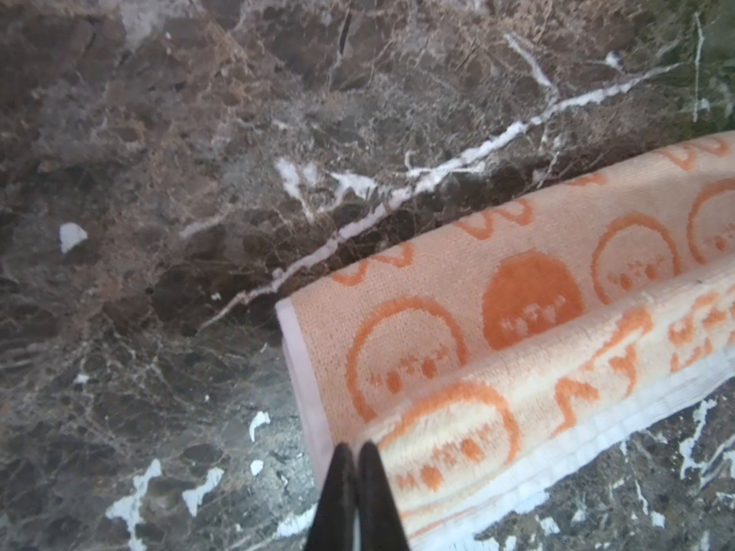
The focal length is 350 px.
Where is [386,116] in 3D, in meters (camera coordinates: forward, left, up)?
(0.157, -0.008, 0.067)

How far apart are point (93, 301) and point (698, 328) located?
257 mm

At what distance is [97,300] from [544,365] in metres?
0.171

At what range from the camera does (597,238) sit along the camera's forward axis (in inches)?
6.38

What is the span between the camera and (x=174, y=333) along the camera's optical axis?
0.142 m

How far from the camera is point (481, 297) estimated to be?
0.145 meters

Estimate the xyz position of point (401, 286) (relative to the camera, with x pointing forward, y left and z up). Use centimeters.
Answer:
(13.9, -1.3, -0.4)

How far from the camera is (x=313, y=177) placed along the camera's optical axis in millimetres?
150

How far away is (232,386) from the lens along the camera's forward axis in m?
0.151

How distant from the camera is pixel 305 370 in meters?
0.126

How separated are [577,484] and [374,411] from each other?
0.161 meters

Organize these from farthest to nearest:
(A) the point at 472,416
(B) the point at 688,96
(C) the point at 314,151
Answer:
(B) the point at 688,96 → (C) the point at 314,151 → (A) the point at 472,416

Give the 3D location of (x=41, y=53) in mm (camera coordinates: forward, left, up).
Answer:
(119, 117, 74)

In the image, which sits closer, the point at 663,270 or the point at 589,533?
the point at 663,270

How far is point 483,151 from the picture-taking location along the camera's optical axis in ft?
0.564

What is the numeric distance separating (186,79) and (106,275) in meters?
0.078

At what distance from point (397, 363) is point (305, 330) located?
1.40 inches

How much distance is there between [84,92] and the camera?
12.4 cm

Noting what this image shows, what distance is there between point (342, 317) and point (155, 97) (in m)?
0.107

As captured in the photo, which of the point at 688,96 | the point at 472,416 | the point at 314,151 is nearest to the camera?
the point at 472,416

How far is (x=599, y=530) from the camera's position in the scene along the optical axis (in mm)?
221

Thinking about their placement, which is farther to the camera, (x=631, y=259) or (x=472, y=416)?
(x=631, y=259)
